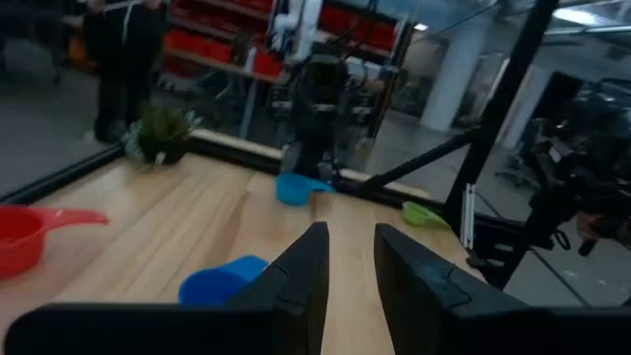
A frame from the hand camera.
Input: Of the spot at (414,75) and the spot at (269,57), which sits deeper in the scene?
A. the spot at (414,75)
B. the spot at (269,57)
Output: A
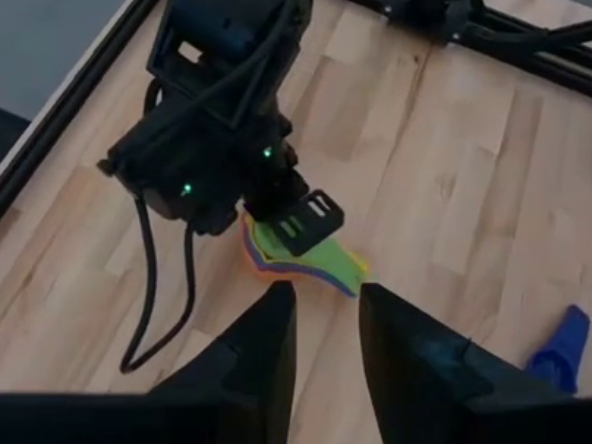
Input: Of the spot at (331,311) and the spot at (515,180), which sits deeper in the scene?
A. the spot at (515,180)
B. the spot at (331,311)
Output: A
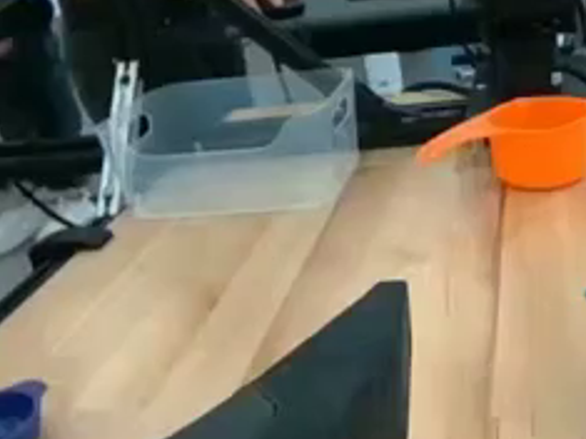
Input: Of the spot at (432,130) and the spot at (574,150), which sits deeper in the scene?
A. the spot at (574,150)
B. the spot at (432,130)
Output: B
